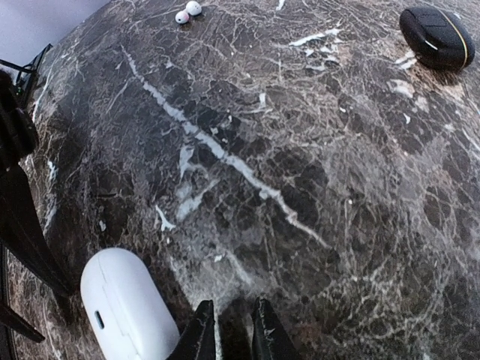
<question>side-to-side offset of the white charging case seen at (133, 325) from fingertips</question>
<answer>left 0.040m</answer>
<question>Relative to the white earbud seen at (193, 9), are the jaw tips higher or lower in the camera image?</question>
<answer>lower</answer>
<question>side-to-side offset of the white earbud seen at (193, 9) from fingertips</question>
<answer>left 0.038m</answer>
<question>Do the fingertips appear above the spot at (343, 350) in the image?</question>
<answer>yes</answer>
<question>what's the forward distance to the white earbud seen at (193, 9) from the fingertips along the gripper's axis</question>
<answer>0.194m</answer>
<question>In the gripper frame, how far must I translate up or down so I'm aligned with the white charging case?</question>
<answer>down 0.003m</answer>
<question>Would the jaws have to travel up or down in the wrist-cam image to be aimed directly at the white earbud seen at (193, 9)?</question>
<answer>up</answer>
